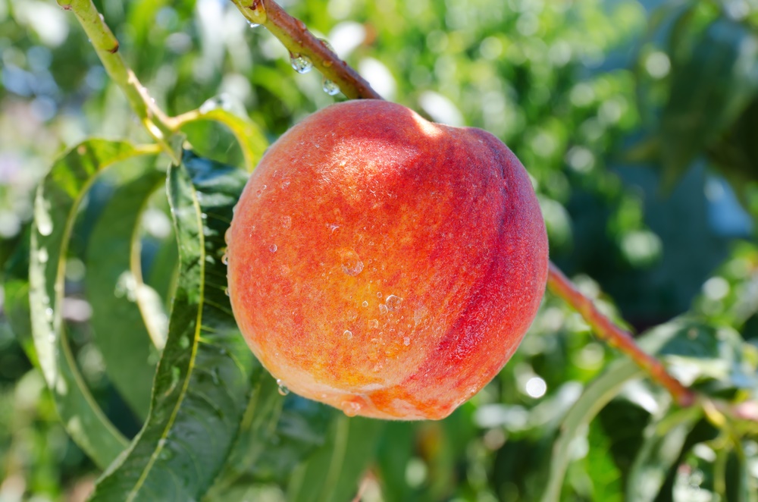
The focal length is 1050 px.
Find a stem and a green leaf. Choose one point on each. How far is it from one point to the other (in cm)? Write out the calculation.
Stem: at (617, 336), depth ≈ 28.6 cm
Green leaf: at (51, 292), depth ≈ 27.4 cm
Gap across the image ≈ 15.1 cm
Depth gap = 28.6 - 27.4 = 1.2 cm
Straight-line distance = √(gap across the image² + depth gap²) = √(15.1² + 1.2²) = 15.1 cm
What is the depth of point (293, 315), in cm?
21.3
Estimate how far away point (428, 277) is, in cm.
21.2
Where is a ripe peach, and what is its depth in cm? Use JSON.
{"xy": [386, 259], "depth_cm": 21.1}
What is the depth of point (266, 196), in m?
0.221
